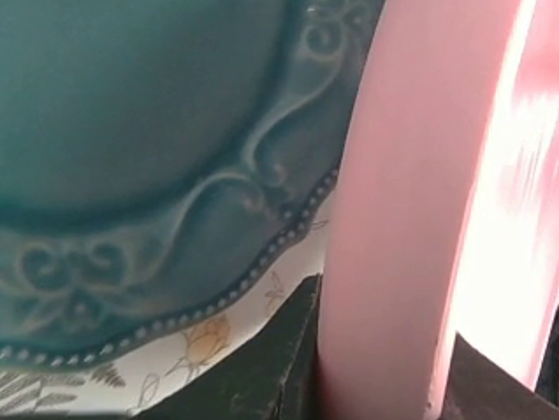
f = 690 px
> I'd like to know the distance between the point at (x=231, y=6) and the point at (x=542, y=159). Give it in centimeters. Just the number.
11.6
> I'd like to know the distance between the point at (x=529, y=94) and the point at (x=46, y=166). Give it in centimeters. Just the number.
14.6
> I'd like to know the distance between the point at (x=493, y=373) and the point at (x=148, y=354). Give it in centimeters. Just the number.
15.5
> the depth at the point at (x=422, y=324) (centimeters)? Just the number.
7.9
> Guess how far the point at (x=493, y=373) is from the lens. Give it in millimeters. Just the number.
90
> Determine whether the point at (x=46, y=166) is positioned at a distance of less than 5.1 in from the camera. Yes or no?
no
